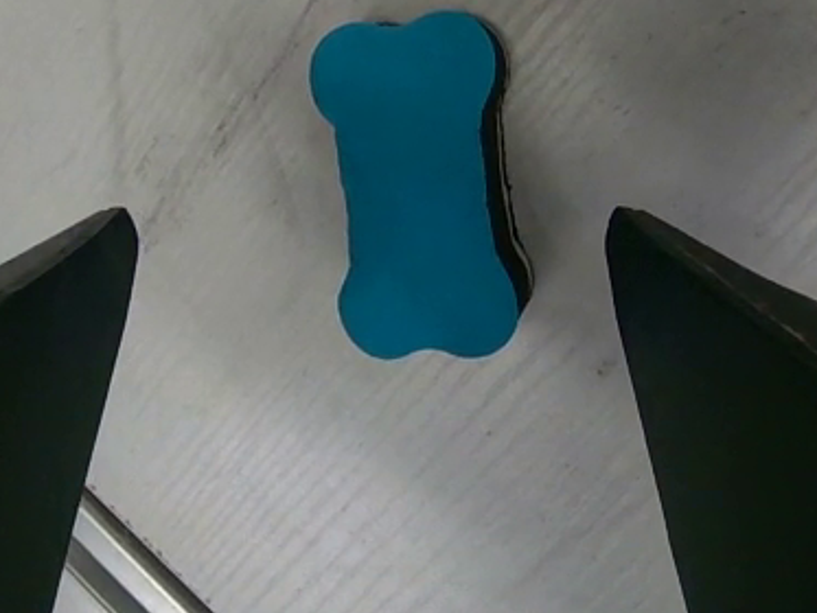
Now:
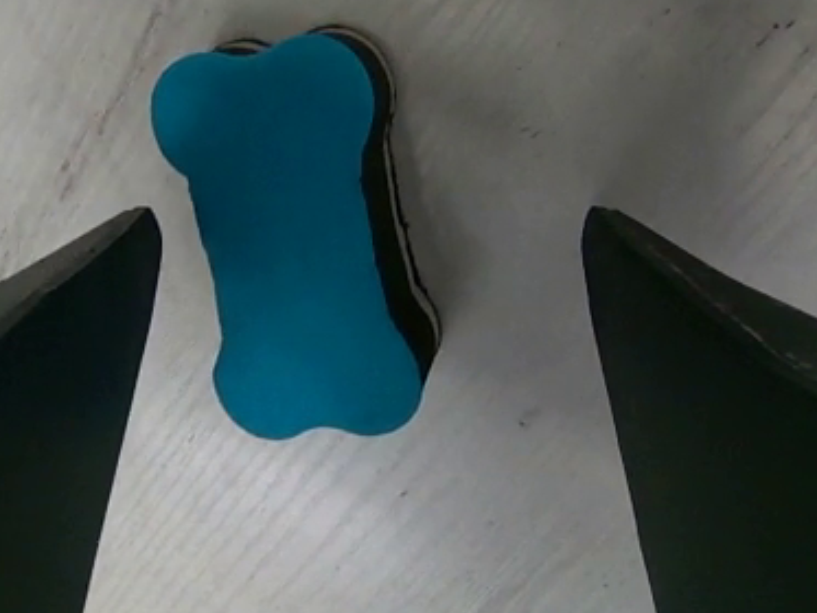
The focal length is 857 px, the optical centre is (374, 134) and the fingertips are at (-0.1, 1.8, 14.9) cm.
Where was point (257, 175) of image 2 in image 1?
[393, 124]
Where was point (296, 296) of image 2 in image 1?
[417, 230]
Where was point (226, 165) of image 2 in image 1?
[368, 116]
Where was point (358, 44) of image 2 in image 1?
[482, 26]
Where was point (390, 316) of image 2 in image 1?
[497, 251]
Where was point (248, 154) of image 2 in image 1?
[388, 106]
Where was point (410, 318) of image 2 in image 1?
[512, 259]
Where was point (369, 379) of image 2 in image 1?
[472, 307]
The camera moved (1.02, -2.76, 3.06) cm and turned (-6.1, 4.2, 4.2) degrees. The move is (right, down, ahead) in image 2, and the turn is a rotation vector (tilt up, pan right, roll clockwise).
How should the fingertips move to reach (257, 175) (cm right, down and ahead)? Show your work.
In image 1: (393, 124)
Lens distortion: small
Corrected for the turn = (393, 124) rotated by (6.1, -4.2, -4.2) degrees = (326, 33)
Disparity in y = 33 - 175 = -142 px
Pixels from centre = 33 - 134 = -101 px
Depth = (focal length · move down - pixels from centre · move ahead) / disparity = (857 · (-2.76) - (-101) · 3.06) / (-142) = (-2365.32 - (-309.06)) / (-142) = -2056.26 / (-142) = 14.5 cm
Right of the camera = (x - centre x) · depth / focal length = (257 - 374) · 14.5 / 857 = -2.0 cm
Down from the camera = (y - centre y) · depth / focal length = (175 - 134) · 14.5 / 857 = 0.7 cm
Offset = (right, down, depth) - fingertips = (-2.0, 0.7, 14.5) - (-0.1, 1.8, 14.9) = (-1.9, -1.1, -0.4) cm
Between the fingers? maybe
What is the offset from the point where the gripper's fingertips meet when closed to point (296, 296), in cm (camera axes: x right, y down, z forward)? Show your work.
In image 1: (417, 230)
Lens distortion: small
Corrected for the turn = (417, 230) rotated by (6.1, -4.2, -4.2) degrees = (358, 137)
Disparity in y = 137 - 296 = -159 px
Pixels from centre = 137 - 134 = 3 px
Depth = (focal length · move down - pixels from centre · move ahead) / disparity = (857 · (-2.76) - 3 · 3.06) / (-159) = (-2365.32 - 9.18) / (-159) = -2374.5 / (-159) = 14.9 cm
Right of the camera = (x - centre x) · depth / focal length = (296 - 374) · 14.9 / 857 = -1.4 cm
Down from the camera = (y - centre y) · depth / focal length = (296 - 134) · 14.9 / 857 = 2.8 cm
Offset = (right, down, depth) - fingertips = (-1.4, 2.8, 14.9) - (-0.1, 1.8, 14.9) = (-1.3, 1.0, 0.0) cm
Between the fingers? yes
